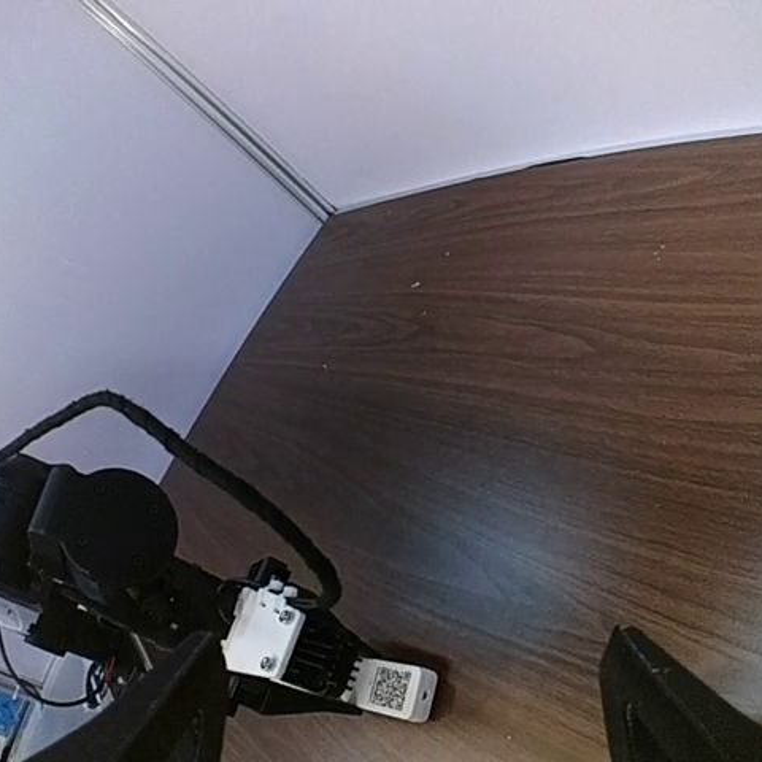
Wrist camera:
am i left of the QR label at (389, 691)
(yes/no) No.
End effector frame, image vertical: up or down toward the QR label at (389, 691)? Down.
